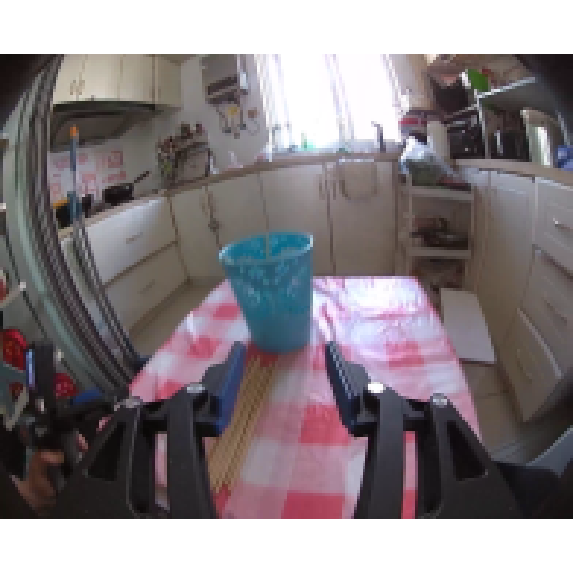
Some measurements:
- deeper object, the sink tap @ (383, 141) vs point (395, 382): The sink tap @ (383, 141)
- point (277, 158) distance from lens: 152 centimeters
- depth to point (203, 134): 145 centimeters
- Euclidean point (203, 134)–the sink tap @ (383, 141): 146 centimeters
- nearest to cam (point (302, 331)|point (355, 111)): Point (302, 331)
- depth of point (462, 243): 76 centimeters
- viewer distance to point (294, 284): 27 centimeters
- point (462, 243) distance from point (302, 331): 95 centimeters
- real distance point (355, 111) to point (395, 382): 185 centimeters
